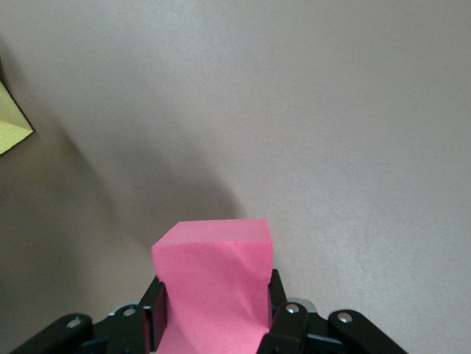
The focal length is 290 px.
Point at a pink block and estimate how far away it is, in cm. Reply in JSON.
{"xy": [213, 265], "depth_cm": 13.9}
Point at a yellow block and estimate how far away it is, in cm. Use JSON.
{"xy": [15, 128], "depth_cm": 24.1}
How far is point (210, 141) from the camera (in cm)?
24.3
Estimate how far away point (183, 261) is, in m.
0.14
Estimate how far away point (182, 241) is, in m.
0.14
